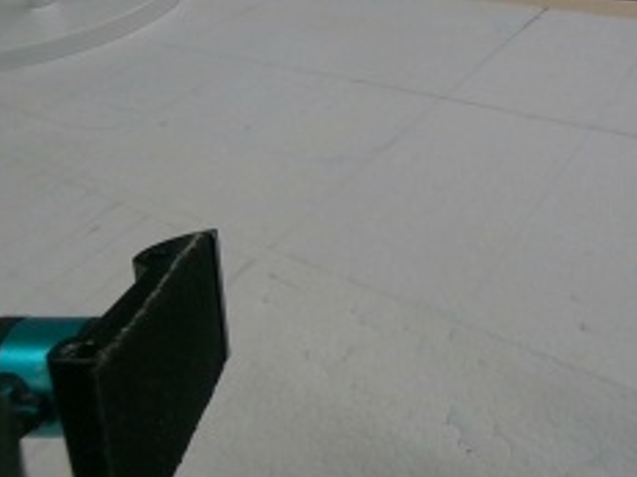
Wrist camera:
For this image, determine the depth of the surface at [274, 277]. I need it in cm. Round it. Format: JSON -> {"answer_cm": 21}
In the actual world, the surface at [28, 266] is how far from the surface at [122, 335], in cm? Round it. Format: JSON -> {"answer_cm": 18}
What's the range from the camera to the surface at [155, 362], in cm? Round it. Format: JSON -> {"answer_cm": 8}
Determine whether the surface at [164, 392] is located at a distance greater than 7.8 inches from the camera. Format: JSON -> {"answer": false}
